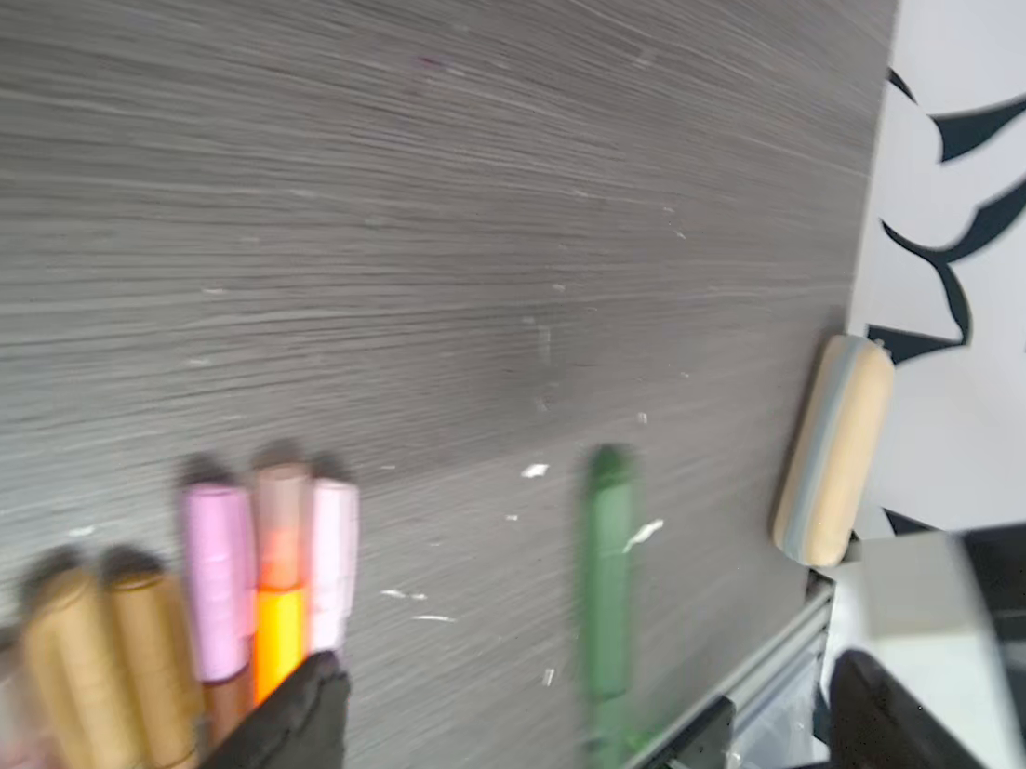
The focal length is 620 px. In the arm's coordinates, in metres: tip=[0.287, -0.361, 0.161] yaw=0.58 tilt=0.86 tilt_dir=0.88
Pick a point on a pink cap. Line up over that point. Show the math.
Pink cap: pixel (219, 516)
Where the gripper would land: (212, 433)
Gap right in the picture ≈ -0.005 m
Gap up in the picture ≈ -0.021 m
Picture right, in the arm's axes = (cos(yaw), sin(yaw)) = (cos(0.58), sin(0.58)) = (0.836, 0.548)
Picture up, in the arm's axes = (-sin(yaw), cos(yaw)) = (-0.548, 0.836)
Move = gap right * picture right + gap up * picture up = -0.005 * (0.836, 0.548) + (-0.021) * (-0.548, 0.836) = (0.007, -0.020) m
New position = tip + move = (0.287, -0.361) + (0.007, -0.020) = (0.294, -0.381) m
Distance to move = sqrt(0.007^2 + (-0.020)^2) = 0.021 m
Lined up before the move (within 0.02 m)? 0.021 >= 0.02, so no
